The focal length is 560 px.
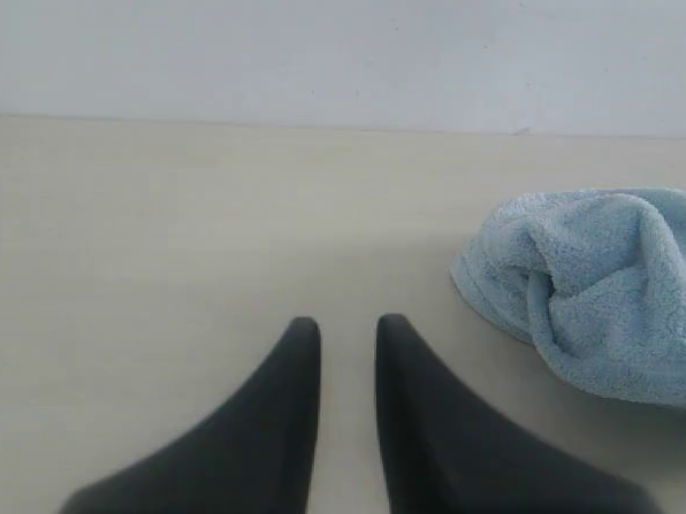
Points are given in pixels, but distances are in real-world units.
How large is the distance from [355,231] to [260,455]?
17.29 inches

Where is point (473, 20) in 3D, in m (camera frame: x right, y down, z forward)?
(0.149, -0.270, 0.636)

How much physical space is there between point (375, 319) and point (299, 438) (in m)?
0.336

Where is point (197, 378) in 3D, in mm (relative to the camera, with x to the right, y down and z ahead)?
(-86, 72, 342)

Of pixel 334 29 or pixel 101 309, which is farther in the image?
pixel 334 29

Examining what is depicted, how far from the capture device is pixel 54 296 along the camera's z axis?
1.296 ft

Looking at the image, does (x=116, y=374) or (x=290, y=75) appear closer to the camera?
(x=116, y=374)

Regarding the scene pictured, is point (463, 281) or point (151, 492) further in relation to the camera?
point (463, 281)

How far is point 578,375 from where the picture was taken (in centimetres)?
32.7

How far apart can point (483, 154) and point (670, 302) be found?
0.390m

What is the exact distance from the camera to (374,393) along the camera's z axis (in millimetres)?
352

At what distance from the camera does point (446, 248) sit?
494mm

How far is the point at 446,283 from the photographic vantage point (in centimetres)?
45.2

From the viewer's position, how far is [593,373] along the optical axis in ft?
1.058

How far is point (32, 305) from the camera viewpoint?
15.20 inches

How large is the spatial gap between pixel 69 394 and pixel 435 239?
0.309 meters

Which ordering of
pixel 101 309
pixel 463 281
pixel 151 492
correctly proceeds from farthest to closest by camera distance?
pixel 463 281 → pixel 101 309 → pixel 151 492

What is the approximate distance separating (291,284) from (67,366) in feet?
0.517

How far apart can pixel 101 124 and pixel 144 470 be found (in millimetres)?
648

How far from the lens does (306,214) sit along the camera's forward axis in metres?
0.518

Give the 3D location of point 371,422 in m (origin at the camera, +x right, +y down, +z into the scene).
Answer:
(0.016, 0.096, 0.334)

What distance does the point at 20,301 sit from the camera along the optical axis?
38.8cm

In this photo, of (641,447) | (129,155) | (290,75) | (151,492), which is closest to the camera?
(151,492)
